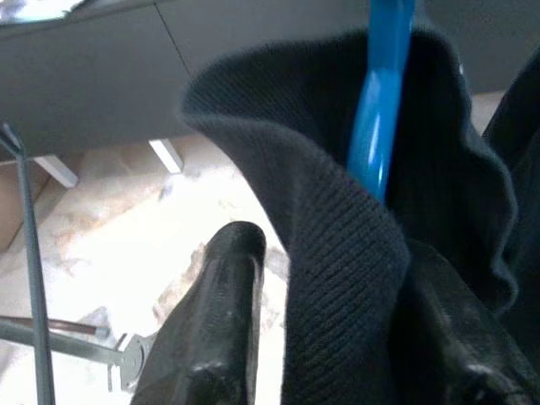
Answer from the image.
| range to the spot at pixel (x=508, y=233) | 0.084 m |
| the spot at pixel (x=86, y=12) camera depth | 0.756 m |
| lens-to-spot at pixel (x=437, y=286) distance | 0.065 m |
